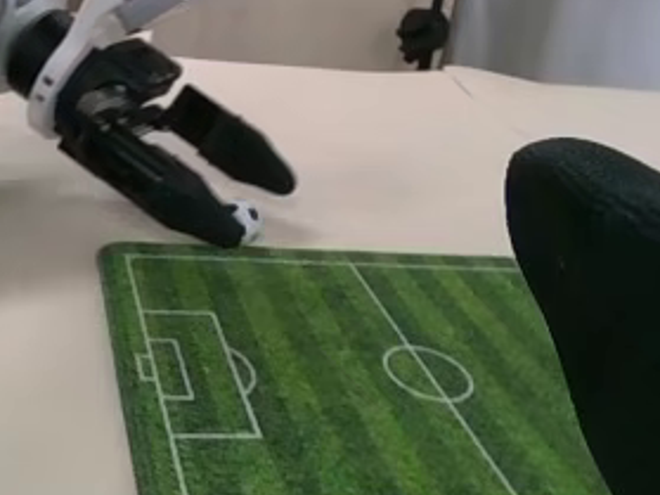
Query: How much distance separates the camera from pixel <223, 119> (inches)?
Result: Pixel <223, 119> lies at roughly 18.1 in from the camera.
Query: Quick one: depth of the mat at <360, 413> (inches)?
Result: Measured from the camera, the mat at <360, 413> is 12.9 in away.
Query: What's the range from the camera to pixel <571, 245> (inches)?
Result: Pixel <571, 245> is at a depth of 3.7 in.
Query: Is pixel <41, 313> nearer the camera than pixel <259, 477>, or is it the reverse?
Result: Comparing pixel <41, 313> with pixel <259, 477>, the nearer to the camera is pixel <259, 477>.
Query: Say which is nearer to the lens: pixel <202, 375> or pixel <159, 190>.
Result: Depth-wise, of pixel <202, 375> and pixel <159, 190>, the nearer is pixel <202, 375>.
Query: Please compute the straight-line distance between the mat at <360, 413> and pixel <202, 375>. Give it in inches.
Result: Measured point to point, the mat at <360, 413> and pixel <202, 375> are 2.2 in apart.
